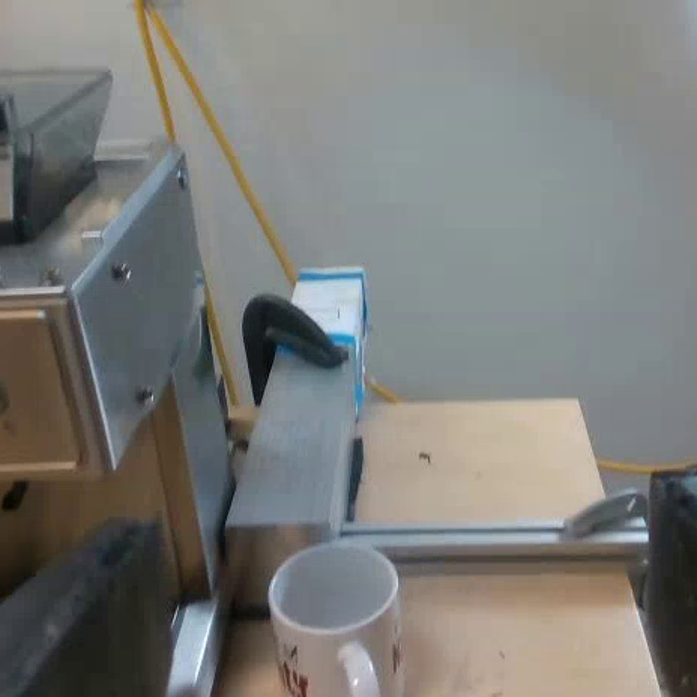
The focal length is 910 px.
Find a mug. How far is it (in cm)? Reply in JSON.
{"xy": [335, 615], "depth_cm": 61.3}
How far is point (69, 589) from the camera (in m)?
0.088
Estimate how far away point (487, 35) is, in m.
1.133
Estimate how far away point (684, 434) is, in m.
1.377
